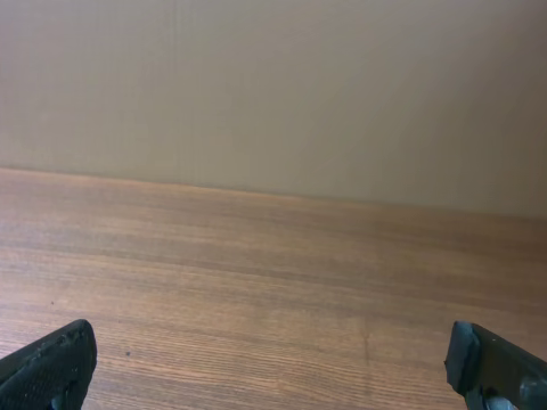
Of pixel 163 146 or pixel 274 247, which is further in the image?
pixel 163 146

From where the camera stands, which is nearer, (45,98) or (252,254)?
(252,254)

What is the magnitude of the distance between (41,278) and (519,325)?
50.8cm

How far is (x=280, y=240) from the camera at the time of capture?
0.501 meters

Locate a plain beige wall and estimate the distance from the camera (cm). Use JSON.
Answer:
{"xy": [283, 92], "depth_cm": 57.0}

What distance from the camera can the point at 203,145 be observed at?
62.0cm

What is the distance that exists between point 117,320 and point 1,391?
31.5cm

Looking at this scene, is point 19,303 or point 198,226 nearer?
point 19,303

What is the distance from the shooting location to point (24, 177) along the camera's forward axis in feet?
2.096

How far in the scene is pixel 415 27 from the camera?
1.681ft

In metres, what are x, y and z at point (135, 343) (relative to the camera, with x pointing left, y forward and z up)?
(0.123, 0.329, -0.123)

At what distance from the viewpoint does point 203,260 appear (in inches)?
17.68

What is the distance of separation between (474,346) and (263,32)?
0.536 m

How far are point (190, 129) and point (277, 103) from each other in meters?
0.150

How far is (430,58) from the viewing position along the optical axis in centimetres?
52.7

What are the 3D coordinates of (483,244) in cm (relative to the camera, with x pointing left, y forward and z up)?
(-30.2, 52.3, -5.6)

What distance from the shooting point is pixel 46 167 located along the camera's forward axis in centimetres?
66.8

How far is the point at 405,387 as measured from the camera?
11.89 inches
